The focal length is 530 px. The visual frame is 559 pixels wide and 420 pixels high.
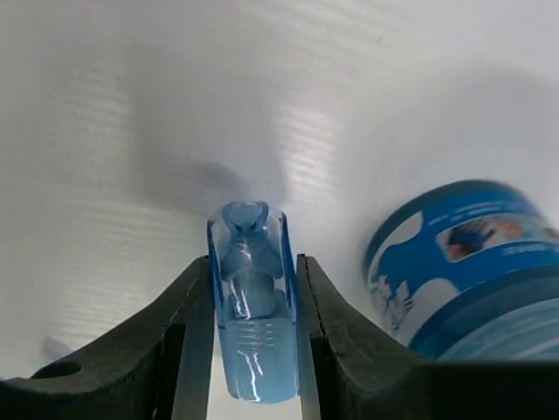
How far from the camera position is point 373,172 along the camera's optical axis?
0.160m

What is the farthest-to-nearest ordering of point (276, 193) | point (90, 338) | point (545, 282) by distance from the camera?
1. point (90, 338)
2. point (276, 193)
3. point (545, 282)

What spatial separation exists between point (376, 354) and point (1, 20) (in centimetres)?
10.9

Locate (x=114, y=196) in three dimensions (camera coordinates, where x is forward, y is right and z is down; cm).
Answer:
(15.1, -4.8, -0.4)

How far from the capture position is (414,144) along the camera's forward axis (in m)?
0.156

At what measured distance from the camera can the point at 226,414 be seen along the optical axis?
22.5cm

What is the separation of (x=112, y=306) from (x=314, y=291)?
0.303ft

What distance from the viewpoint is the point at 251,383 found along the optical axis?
5.74 inches

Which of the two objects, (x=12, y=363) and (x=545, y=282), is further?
(x=12, y=363)

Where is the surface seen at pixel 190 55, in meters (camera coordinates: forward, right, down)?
(0.130, -0.022, -0.039)

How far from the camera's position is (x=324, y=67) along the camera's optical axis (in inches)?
5.41

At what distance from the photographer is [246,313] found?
0.457 feet

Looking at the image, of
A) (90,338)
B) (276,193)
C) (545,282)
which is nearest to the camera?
(545,282)

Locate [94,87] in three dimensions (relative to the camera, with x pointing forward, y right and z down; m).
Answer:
(0.131, -0.047, -0.031)

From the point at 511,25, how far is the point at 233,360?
0.117m

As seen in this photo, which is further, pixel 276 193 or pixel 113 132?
pixel 276 193

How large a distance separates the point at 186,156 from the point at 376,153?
0.183 feet

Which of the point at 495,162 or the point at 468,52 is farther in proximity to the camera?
the point at 495,162

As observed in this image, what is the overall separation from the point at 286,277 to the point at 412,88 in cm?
6.3

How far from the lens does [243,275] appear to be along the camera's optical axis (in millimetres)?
138

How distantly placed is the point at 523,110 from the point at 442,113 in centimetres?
2.6

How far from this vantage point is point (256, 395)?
14.7 cm

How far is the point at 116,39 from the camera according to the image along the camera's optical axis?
125mm
